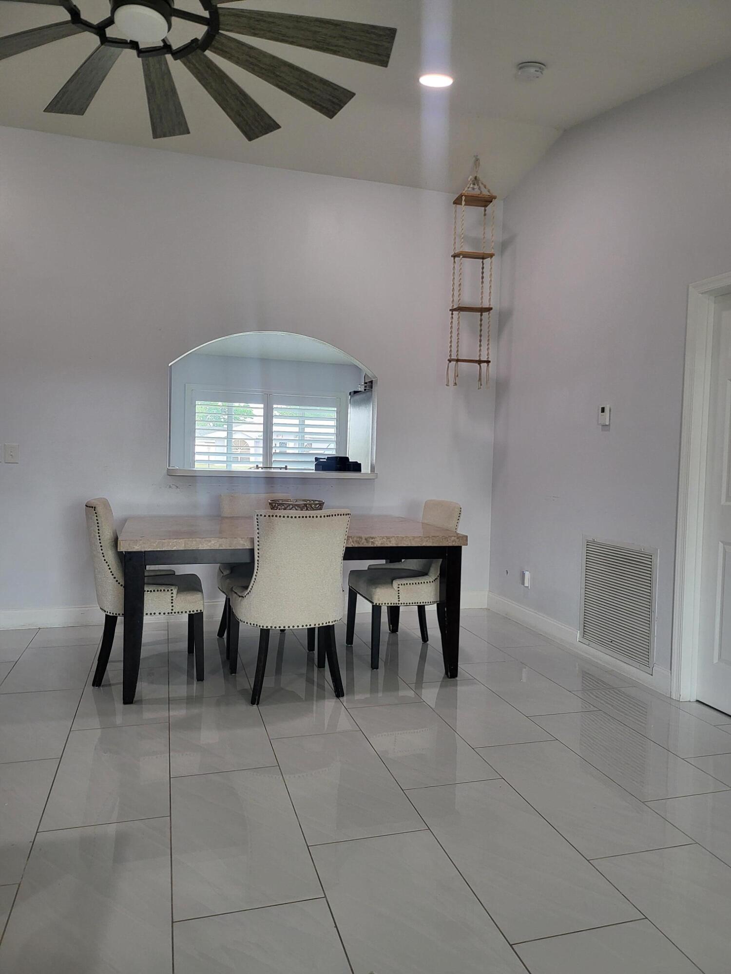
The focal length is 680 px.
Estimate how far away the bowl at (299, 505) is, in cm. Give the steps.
Opposite edges: (268, 504), (324, 504)
Real size ≈ 31.7 cm
Size in the image = 324 - 268 = 56 px
Depth = focal length × real size / size in the image = 680 × 31.7 / 56 = 384.9 cm
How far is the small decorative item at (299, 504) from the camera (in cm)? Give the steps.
Opposite edges: (268, 504), (324, 504)
Real size ≈ 31.7 cm
Size in the image = 324 - 268 = 56 px
Depth = focal length × real size / size in the image = 680 × 31.7 / 56 = 384.9 cm
